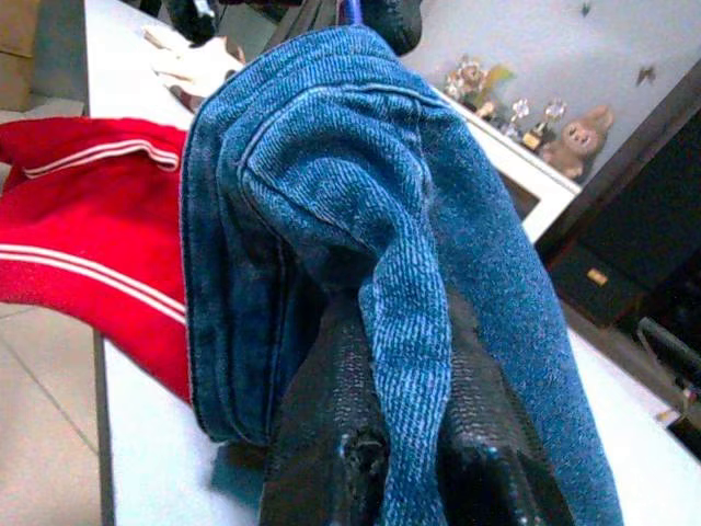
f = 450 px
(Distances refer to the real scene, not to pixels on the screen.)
The segment joining the spot at x=507, y=352 and the spot at x=413, y=385 has a length of 56 mm.
The segment joining the spot at x=387, y=189 and the spot at x=543, y=402 has a length of 67 mm.
The segment joining the spot at x=34, y=289 and the spot at x=183, y=238 has a length of 195 mm.
The z-distance from the camera to the spot at x=507, y=352 is 108 mm.
